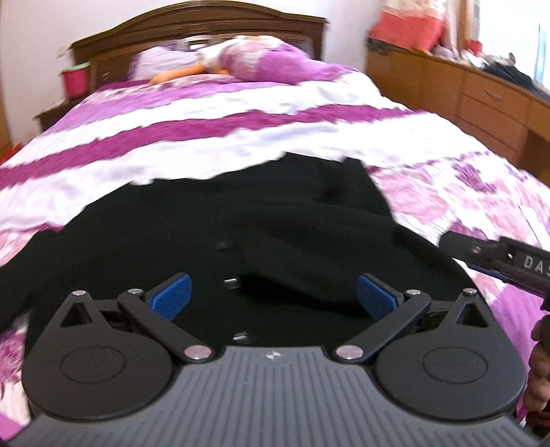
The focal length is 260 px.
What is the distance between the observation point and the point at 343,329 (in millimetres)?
185

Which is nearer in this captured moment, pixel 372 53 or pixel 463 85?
pixel 463 85

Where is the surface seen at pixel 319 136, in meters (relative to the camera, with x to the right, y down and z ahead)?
(0.085, -0.151, 0.469)

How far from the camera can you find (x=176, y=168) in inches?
15.12

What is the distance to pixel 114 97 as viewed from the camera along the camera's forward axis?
3.703 feet

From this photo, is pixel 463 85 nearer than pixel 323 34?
Yes

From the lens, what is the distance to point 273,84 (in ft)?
2.96

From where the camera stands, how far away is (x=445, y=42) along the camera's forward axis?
53.42 inches

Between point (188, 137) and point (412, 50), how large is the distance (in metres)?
2.02

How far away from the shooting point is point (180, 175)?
1.218 feet

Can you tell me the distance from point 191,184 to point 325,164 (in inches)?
7.98

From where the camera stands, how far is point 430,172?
0.41m

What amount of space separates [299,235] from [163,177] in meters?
0.23

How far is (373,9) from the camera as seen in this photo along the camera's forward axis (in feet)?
5.71

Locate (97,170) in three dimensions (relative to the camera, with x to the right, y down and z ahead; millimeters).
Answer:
(-327, -84, 388)

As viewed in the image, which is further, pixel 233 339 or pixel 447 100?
pixel 447 100

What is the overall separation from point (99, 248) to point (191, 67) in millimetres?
1477

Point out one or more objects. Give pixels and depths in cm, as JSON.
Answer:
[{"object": "bed", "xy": [206, 144], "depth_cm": 44.7}, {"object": "garment", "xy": [240, 223], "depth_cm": 28.7}]
